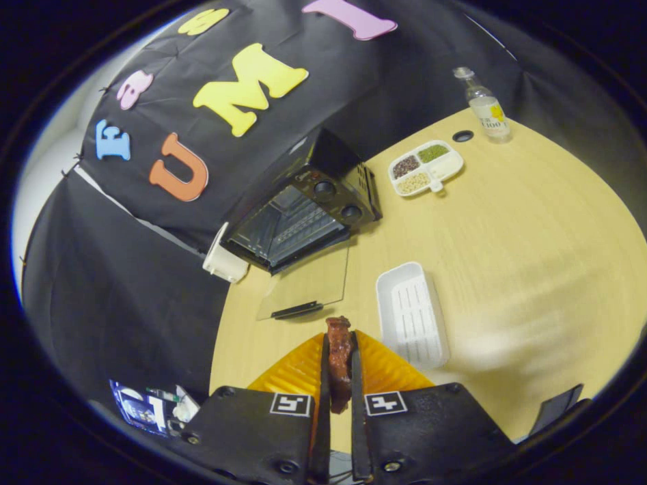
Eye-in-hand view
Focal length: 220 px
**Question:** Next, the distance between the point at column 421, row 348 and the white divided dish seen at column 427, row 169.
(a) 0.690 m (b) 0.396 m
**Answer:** (b) 0.396 m

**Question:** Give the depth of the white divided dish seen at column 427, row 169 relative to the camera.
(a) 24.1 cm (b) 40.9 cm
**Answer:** (b) 40.9 cm

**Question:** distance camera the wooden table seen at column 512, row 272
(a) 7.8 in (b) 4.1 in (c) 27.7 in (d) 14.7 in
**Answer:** (a) 7.8 in

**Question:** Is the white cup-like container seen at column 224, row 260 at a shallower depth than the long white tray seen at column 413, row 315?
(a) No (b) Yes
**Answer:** (a) No

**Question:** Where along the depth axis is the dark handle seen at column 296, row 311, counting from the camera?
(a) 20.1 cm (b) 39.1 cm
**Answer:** (b) 39.1 cm

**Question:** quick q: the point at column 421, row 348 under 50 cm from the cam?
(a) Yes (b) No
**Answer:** (a) Yes

